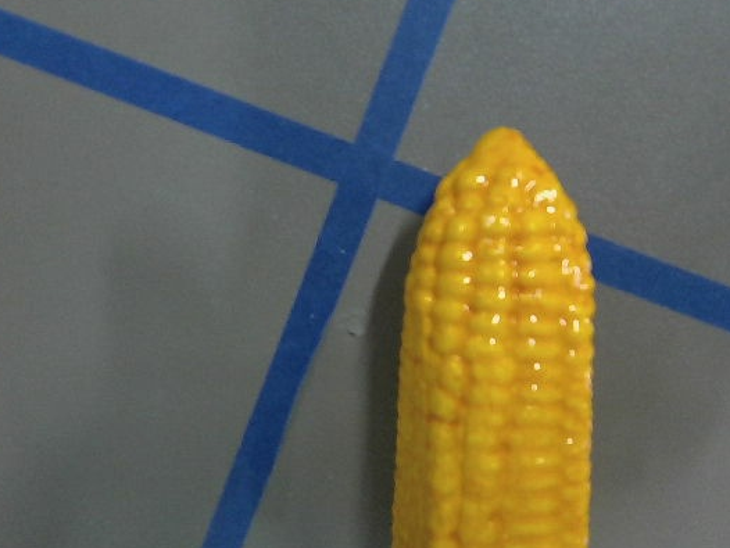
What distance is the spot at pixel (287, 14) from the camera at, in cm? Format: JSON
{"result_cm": 14.7}
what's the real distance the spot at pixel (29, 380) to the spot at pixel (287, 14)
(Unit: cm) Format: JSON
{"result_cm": 11.0}
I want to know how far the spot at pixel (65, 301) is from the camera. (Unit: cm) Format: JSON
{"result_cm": 15.6}
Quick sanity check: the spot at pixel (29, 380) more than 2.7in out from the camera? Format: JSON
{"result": true}
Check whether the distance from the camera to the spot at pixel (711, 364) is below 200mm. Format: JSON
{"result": true}
